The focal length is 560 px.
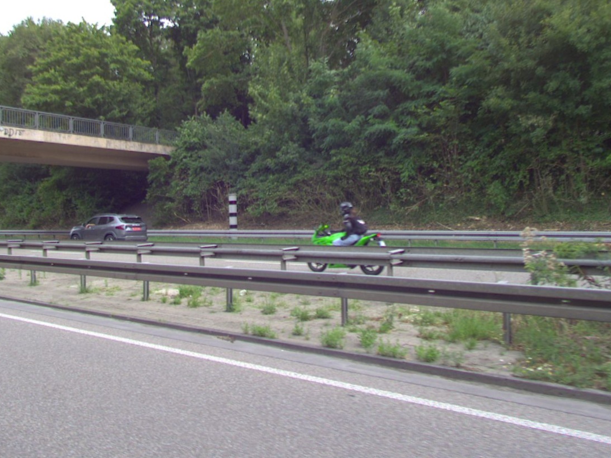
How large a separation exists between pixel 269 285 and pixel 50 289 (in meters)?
4.80

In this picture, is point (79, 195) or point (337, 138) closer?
point (337, 138)

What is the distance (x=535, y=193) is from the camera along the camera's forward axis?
78.0ft

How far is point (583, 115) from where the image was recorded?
2167 cm

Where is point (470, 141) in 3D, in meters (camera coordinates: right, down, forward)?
(6.62, -3.47, 23.83)

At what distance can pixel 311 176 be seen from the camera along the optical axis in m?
28.7

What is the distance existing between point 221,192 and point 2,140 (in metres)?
12.2

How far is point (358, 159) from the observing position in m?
26.9

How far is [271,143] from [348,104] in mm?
4543

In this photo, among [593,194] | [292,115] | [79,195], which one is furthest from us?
[79,195]

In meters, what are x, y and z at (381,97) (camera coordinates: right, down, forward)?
(3.69, -6.36, 28.40)

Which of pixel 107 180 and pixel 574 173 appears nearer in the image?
pixel 574 173

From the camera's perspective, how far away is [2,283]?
1147 cm

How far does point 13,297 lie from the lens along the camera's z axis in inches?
395

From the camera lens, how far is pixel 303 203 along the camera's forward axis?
28.2 meters

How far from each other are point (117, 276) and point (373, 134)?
54.3 feet

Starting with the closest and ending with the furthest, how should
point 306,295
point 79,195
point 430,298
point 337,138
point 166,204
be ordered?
point 430,298 → point 306,295 → point 337,138 → point 166,204 → point 79,195

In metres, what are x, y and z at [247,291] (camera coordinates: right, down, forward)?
(-0.99, 1.03, 9.33)

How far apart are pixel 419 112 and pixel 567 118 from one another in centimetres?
629

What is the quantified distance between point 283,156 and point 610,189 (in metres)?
13.9

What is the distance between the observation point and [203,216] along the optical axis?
3315cm

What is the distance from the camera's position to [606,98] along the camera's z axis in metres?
21.2
